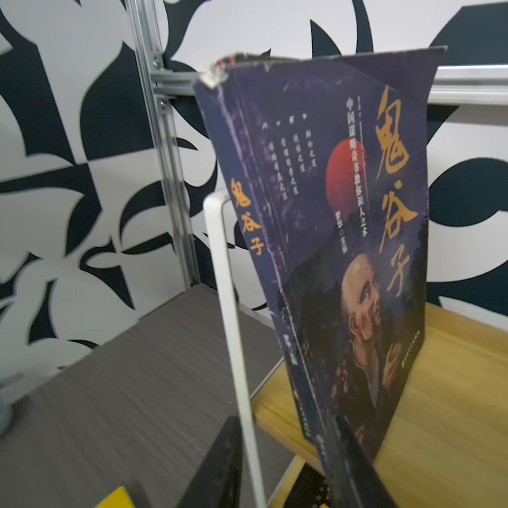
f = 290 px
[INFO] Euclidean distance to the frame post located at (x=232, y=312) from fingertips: 8.0 cm.
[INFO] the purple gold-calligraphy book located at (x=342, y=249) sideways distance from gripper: 3.1 cm to the right.
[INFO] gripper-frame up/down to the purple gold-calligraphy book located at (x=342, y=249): 2.5 cm up.
